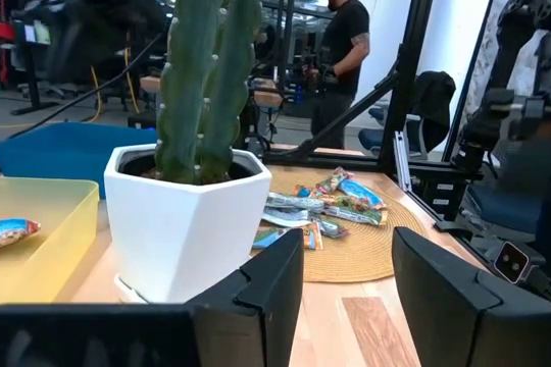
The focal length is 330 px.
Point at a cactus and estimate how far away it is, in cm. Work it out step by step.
Position in the image: (214, 24)
Endpoints: (160, 81), (246, 96)
Span in the image = √((246 − 160)² + (96 − 81)²) = 87 px
True span ≈ 6.8 cm
Depth = focal length × true span ÷ span in the image = 330 × 6.8 ÷ 87 = 25.8 cm
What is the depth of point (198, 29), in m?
0.240
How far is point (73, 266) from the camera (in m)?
0.353
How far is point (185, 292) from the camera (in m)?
0.291
